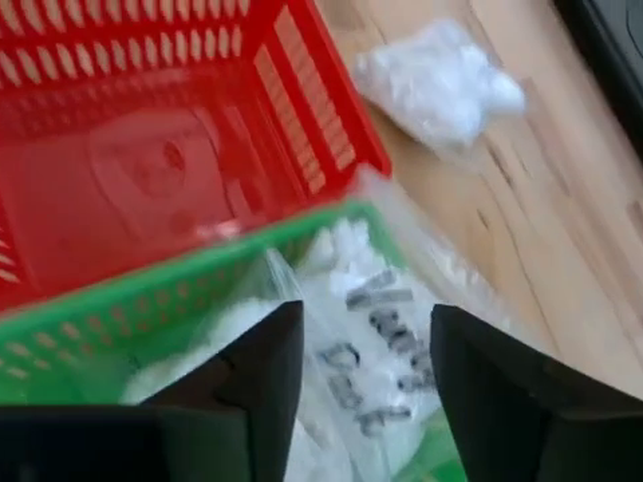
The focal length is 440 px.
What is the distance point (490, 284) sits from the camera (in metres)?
0.252

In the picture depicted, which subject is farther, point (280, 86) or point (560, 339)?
point (560, 339)

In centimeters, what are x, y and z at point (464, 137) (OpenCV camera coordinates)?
(7.7, -5.6, 23.5)

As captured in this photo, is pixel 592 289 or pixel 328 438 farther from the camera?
pixel 592 289

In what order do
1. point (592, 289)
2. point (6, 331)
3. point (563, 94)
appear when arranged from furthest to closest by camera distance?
point (563, 94) > point (592, 289) > point (6, 331)

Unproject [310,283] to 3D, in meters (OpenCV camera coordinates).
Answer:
(-0.004, 0.015, 0.151)

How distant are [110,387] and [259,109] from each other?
5.73 inches

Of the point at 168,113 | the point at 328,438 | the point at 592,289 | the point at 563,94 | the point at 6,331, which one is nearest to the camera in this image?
the point at 6,331

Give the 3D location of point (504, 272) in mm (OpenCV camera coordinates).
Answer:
(109, 19, 258)

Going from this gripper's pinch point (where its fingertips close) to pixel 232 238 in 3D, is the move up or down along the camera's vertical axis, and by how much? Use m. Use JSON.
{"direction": "up", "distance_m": 0.020}

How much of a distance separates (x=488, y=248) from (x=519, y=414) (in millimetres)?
207

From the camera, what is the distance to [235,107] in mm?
221

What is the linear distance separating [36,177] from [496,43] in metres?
0.305

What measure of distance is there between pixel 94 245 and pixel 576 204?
29.7cm

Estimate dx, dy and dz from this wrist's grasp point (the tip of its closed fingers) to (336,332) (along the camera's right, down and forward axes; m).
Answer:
(-0.006, 0.012, 0.036)

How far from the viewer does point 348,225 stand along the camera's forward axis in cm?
15.6

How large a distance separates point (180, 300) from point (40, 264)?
62 millimetres

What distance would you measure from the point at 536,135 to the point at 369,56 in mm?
142

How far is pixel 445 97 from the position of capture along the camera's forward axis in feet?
0.776

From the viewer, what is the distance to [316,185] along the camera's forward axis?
21.1cm

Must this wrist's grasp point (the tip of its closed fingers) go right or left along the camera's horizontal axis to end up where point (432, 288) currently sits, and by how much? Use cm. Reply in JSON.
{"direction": "right", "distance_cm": 2.6}

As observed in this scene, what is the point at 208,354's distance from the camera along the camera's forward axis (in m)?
0.139

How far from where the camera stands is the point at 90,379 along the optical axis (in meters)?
0.163

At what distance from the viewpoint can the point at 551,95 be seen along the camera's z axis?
323 mm

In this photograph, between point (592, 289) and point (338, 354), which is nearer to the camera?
point (338, 354)

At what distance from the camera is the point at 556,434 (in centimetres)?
5.7

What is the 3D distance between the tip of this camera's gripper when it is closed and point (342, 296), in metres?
0.038
